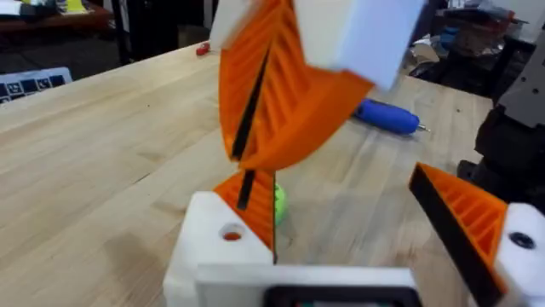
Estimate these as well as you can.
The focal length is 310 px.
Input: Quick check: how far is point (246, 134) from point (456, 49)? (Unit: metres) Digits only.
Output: 1.662
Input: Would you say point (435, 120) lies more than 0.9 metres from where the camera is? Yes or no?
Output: no
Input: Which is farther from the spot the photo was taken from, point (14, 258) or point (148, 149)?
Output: point (148, 149)
